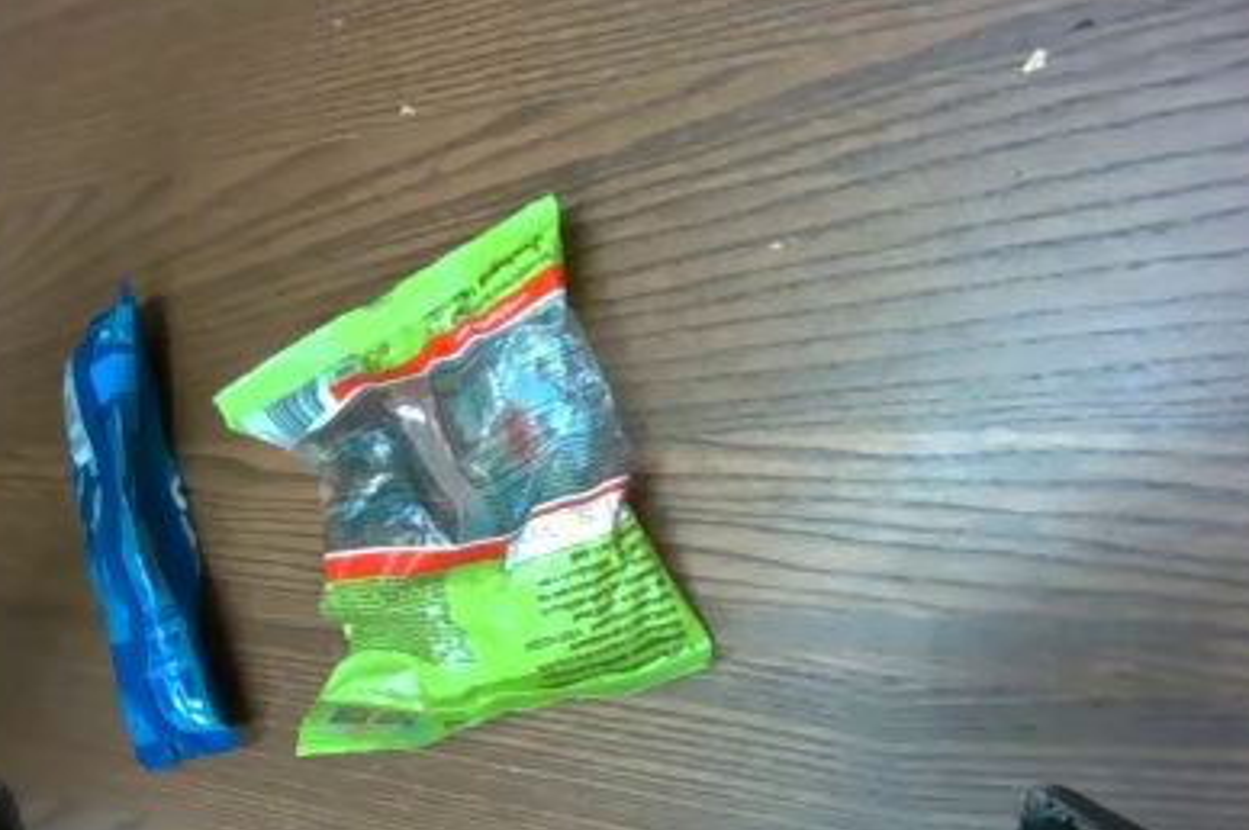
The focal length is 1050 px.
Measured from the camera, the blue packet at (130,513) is 41.9 cm away.
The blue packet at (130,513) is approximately 4.0 cm in width.
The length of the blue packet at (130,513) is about 18.7 cm.
